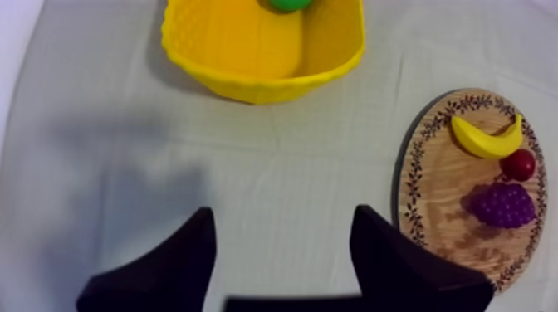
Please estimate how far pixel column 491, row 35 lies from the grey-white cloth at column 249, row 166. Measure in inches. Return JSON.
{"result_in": 18.5}

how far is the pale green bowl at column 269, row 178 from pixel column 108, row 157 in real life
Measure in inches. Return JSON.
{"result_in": null}

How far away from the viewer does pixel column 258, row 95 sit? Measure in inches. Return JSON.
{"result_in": 12.1}

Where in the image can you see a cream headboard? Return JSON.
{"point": null}

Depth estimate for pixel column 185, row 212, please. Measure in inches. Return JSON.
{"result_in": 14.3}

